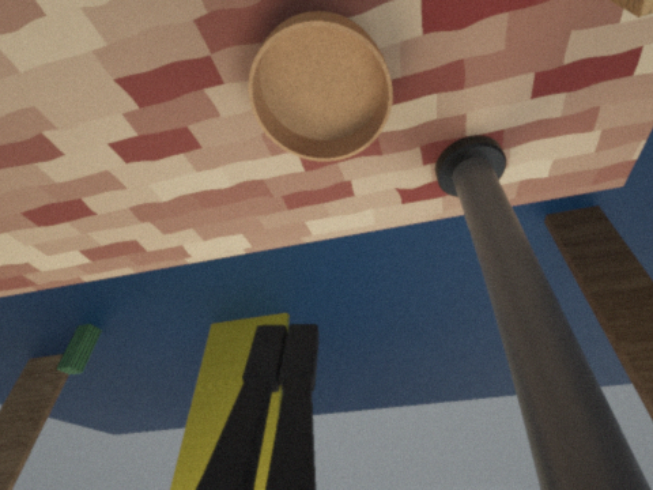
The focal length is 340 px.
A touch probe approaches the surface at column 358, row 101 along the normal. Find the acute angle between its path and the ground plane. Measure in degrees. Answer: 90 deg
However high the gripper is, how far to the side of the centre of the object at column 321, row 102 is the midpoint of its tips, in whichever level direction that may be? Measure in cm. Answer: 7.2cm
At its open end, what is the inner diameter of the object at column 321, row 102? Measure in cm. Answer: 13.9cm
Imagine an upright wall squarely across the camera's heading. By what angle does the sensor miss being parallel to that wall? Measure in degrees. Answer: 40 deg
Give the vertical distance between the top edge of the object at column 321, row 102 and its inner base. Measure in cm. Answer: 3.4cm
